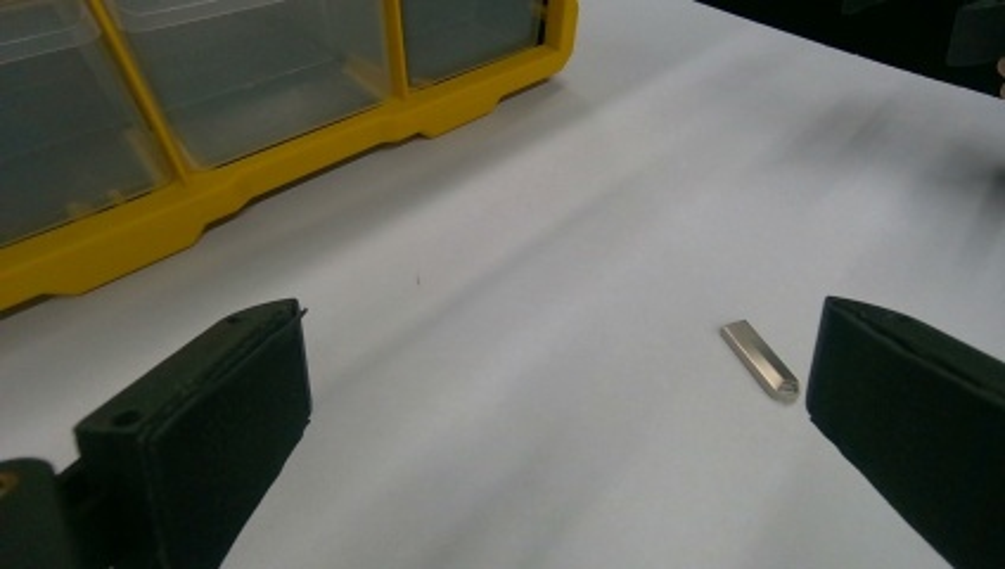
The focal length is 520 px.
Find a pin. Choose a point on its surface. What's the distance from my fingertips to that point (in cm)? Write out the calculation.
Where the fingertips would meet: pixel (546, 319), depth ≈ 11.4 cm
Pin: pixel (762, 356), depth ≈ 20.9 cm
Ahead = object depth - fingertip depth = 20.9 - 11.4 = 9.5 cm
Right of the fingertips ≈ 9.6 cm
Down from the fingertips ≈ 2.2 cm
Straight-line distance = sqrt(ahead^2 + right^2 + down^2) = sqrt(9.5^2 + 9.6^2 + 2.2^2) = 13.7 cm
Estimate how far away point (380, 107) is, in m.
0.282
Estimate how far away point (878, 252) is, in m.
0.260
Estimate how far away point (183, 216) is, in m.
0.226
